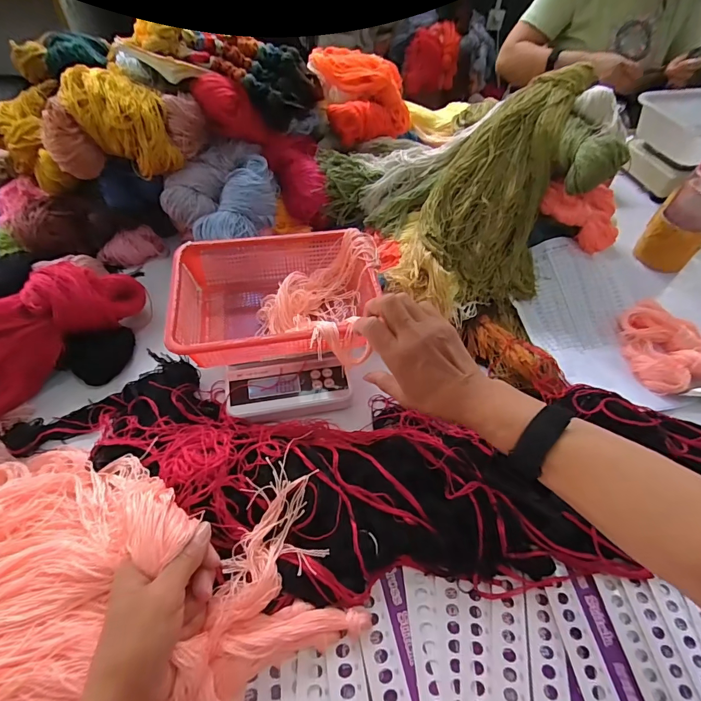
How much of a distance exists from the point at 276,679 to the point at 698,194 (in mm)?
854

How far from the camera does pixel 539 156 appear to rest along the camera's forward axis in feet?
1.882

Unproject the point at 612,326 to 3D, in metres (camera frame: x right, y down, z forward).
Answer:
(0.397, -0.037, 0.601)

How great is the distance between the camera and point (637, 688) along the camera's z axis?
13.17 inches

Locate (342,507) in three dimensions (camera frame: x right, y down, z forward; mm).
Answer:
(-7, 155, 390)

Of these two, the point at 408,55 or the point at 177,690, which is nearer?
the point at 177,690

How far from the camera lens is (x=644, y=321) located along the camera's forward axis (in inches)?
22.81

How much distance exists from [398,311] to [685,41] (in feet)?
4.957

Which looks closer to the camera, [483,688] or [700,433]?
[483,688]

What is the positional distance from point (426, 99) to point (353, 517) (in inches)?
90.29

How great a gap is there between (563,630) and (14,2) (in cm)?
264.1

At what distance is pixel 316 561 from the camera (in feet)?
1.183

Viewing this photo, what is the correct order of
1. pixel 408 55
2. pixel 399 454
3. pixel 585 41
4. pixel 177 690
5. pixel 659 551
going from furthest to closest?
1. pixel 408 55
2. pixel 585 41
3. pixel 399 454
4. pixel 177 690
5. pixel 659 551

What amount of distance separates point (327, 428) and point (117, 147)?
0.477 metres

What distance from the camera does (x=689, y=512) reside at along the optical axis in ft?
0.833

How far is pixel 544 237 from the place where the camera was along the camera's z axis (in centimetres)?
63.2

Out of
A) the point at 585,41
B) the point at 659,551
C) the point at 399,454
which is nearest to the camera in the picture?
the point at 659,551

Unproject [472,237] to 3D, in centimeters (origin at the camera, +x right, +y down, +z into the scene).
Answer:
(17.6, -16.3, 57.3)

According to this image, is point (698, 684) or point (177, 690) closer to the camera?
point (177, 690)

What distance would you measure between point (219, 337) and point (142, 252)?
0.265 metres

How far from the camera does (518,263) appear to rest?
60.8cm

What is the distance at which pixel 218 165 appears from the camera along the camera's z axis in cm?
61.5

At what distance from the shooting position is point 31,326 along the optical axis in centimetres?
47.1
